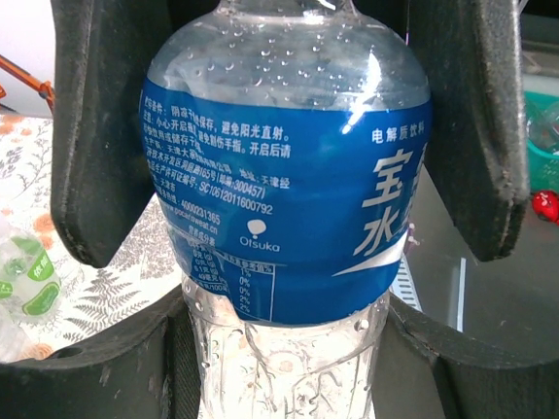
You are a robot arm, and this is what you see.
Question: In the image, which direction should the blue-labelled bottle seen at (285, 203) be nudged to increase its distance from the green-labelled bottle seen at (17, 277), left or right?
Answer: right

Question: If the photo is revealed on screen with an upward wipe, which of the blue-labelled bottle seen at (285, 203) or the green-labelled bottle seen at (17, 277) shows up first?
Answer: the green-labelled bottle

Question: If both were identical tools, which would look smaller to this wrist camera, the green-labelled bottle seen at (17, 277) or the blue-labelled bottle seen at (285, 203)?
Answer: the green-labelled bottle

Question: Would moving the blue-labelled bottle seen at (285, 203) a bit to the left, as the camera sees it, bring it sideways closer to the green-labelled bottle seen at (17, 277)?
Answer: yes

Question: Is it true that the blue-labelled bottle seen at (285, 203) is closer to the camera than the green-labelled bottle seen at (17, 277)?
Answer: yes

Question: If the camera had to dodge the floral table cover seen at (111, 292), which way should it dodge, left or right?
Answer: right

